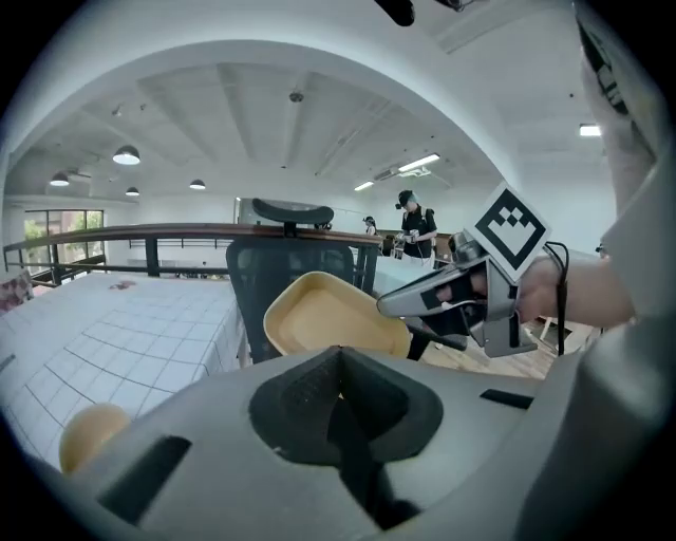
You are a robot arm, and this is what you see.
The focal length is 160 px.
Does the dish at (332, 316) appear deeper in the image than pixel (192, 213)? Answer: No.
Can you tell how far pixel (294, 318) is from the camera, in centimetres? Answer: 22.1cm.
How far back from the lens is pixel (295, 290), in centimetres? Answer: 22.9cm.
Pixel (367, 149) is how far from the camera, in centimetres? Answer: 377.9cm.
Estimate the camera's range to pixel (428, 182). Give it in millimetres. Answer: 4412mm.
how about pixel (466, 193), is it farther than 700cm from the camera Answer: No.
